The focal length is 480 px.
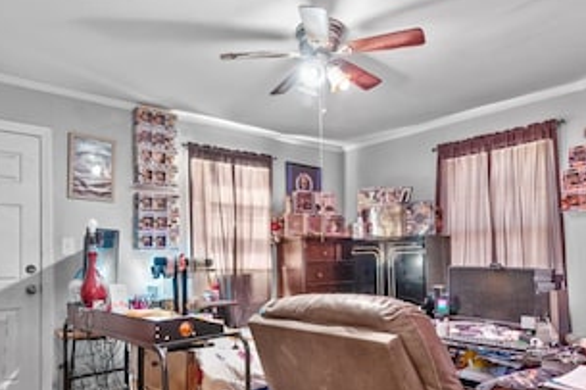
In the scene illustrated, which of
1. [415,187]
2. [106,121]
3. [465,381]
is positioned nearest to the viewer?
[465,381]

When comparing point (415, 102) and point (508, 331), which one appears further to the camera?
point (415, 102)

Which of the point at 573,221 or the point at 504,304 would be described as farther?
the point at 573,221

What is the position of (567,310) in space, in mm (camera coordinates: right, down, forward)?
(2169, 946, 3894)

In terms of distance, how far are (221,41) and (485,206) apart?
110 inches

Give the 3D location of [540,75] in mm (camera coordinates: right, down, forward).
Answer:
(1839, -851, 3905)

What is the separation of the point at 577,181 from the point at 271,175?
2.72 meters

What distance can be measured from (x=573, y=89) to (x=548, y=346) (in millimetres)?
2238

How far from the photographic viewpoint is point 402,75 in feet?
12.5

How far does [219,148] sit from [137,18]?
2037 mm

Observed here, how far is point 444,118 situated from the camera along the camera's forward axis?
492 cm

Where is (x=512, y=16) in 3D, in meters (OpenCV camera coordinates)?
(1.21, -0.97, 2.96)

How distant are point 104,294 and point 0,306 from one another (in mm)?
1004

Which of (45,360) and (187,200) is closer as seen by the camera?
(45,360)

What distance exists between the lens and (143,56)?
3.24 meters

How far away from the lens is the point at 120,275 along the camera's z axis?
3.83m

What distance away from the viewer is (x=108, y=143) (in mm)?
3942

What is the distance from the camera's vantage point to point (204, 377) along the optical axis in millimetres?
2679

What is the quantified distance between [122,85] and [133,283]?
1.57 m

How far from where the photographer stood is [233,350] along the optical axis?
2.98m

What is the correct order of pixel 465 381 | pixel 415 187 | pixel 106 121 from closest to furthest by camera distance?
pixel 465 381
pixel 106 121
pixel 415 187

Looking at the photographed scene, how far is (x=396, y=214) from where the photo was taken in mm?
4926

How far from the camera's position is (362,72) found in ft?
9.59
